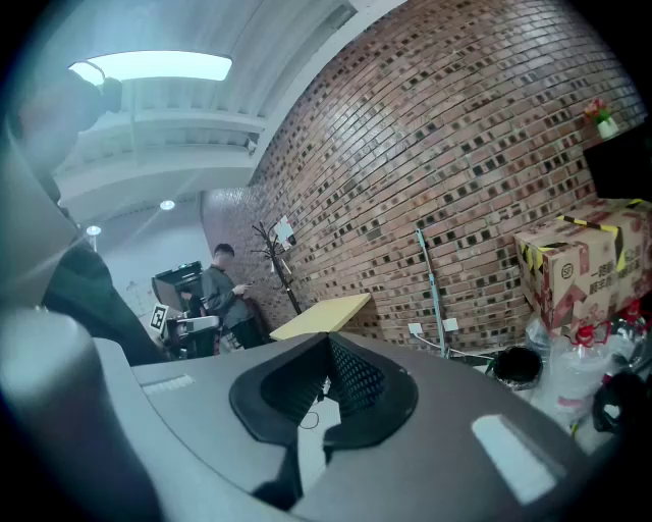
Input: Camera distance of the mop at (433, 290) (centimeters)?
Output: 76.0
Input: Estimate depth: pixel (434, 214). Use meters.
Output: 0.707
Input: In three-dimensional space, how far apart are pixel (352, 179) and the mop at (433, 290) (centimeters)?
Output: 84.9
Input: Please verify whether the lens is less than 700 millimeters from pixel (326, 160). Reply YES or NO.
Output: NO.
